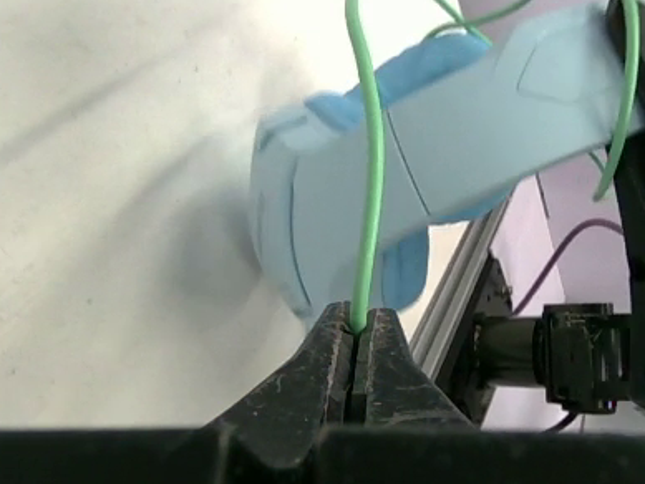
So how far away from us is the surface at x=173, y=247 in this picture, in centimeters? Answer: 30.1 centimetres
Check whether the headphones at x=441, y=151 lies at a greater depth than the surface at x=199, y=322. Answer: No
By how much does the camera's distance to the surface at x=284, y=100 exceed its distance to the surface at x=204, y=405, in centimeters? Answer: 6.8 centimetres
